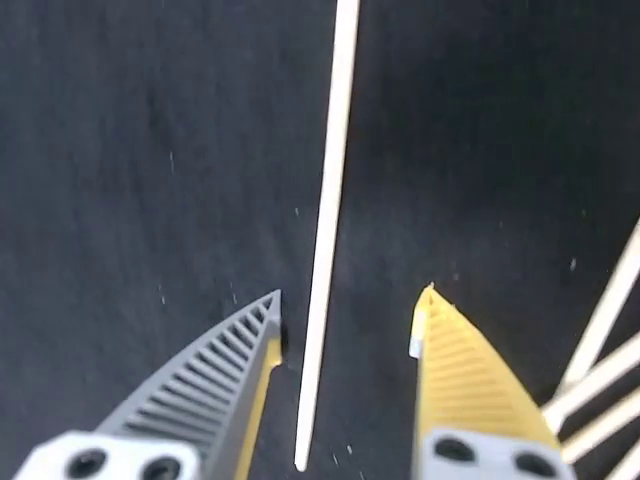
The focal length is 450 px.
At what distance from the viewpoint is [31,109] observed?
142 mm

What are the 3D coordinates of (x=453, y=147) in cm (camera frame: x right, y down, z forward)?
(4.4, -2.6, 13.8)

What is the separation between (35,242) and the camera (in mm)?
159

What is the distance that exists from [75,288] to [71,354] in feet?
0.097

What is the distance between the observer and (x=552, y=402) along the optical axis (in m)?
0.169

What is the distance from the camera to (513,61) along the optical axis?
0.422 feet

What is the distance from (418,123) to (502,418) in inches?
3.33

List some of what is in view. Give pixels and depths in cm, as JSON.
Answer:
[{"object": "lone chopstick", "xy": [326, 229], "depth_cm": 14.9}]

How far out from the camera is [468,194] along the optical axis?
14.3 centimetres

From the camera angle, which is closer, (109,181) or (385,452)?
(109,181)

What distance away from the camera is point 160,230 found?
0.154 meters

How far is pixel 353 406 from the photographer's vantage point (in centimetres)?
17.7

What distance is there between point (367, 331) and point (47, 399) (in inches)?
5.21

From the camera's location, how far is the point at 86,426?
0.189m

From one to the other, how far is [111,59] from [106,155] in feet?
0.096

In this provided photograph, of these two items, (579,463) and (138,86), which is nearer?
(138,86)

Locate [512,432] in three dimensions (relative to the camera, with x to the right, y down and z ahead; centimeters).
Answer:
(3.6, 3.5, 8.1)
